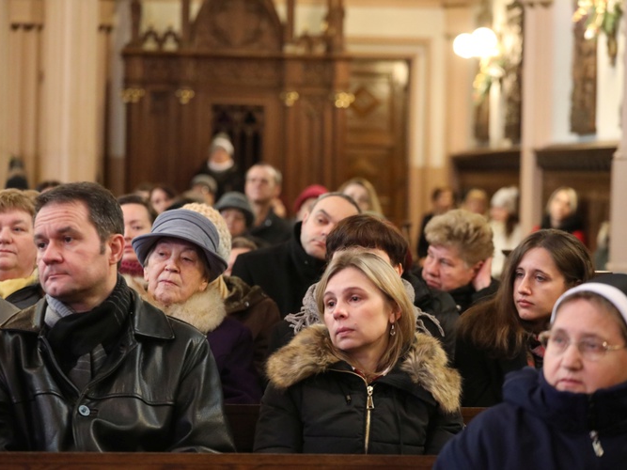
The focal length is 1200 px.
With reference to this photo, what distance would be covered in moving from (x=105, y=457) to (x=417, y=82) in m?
16.6

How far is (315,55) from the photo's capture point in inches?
711

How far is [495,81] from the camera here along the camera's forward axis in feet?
57.0

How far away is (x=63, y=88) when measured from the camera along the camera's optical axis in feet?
43.7

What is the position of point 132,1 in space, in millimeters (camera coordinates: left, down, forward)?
(2693, -3468, 17858)

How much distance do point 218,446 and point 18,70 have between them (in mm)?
12736

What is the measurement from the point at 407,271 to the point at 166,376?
1.74 m

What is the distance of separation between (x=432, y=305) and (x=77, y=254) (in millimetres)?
2138

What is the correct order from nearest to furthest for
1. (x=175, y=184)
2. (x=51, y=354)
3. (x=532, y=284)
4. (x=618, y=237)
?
(x=51, y=354), (x=532, y=284), (x=618, y=237), (x=175, y=184)

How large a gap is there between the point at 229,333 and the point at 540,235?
132 cm

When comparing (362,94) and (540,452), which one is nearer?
(540,452)

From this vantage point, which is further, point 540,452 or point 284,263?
point 284,263

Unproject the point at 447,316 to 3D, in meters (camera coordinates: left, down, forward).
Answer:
(-0.60, 0.36, 5.38)

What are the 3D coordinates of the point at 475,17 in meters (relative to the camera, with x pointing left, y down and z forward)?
(-2.55, -3.44, 18.97)

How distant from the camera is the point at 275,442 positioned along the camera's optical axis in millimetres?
3864

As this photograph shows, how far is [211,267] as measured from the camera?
194 inches

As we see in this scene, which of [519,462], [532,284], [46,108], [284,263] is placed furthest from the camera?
[46,108]

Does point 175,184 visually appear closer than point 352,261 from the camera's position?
No

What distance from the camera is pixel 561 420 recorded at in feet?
9.76

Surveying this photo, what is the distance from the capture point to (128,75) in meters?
17.9

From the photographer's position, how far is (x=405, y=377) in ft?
12.7

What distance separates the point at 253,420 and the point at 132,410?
0.83 m

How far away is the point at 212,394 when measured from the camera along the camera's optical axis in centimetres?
379
